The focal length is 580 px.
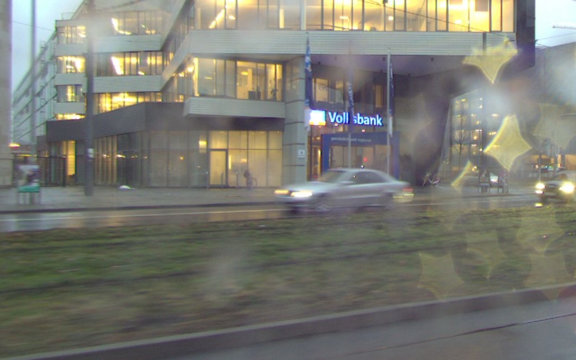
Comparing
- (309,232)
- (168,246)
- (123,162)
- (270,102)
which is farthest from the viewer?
(123,162)

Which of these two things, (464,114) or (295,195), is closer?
(295,195)

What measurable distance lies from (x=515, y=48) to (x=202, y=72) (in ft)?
66.0

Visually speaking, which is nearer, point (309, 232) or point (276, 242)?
point (276, 242)

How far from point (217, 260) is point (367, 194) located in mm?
11707

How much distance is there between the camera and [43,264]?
8.61m

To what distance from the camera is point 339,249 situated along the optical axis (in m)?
9.27

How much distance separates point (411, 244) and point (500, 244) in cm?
157

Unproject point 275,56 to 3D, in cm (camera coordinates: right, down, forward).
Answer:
(-82, -798, 3935)

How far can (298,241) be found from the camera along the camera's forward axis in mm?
10611

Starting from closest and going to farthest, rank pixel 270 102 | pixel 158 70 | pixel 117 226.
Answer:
pixel 117 226, pixel 270 102, pixel 158 70

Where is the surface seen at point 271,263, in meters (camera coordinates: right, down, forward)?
(-0.21, 1.11, 8.15)

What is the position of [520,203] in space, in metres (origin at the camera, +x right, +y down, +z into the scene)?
(8.50, 0.83, 20.43)

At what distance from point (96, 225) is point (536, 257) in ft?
30.6

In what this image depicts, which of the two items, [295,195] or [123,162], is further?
[123,162]

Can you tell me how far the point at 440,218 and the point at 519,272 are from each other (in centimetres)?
767

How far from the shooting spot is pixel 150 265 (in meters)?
8.26

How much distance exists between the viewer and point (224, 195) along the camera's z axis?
22407 millimetres

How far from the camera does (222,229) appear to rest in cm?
1289

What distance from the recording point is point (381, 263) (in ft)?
26.2

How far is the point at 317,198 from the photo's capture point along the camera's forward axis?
1860 centimetres

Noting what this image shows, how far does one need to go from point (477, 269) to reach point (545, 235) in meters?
4.49

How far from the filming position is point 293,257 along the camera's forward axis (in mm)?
8749
